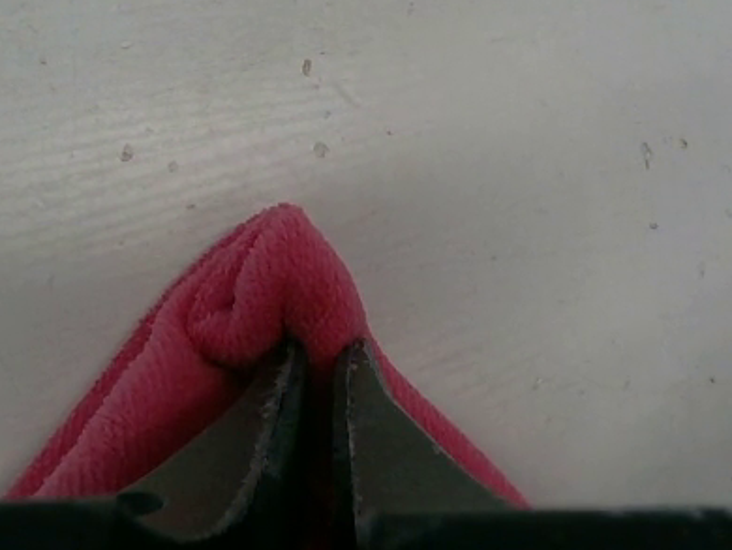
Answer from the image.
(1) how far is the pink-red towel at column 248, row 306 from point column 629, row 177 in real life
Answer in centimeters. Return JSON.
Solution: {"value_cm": 12.1}
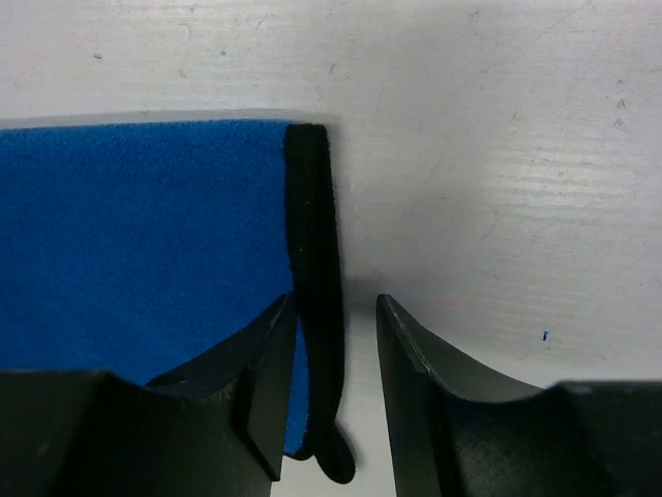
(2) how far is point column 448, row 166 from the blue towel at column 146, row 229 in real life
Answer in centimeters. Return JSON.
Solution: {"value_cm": 11.0}
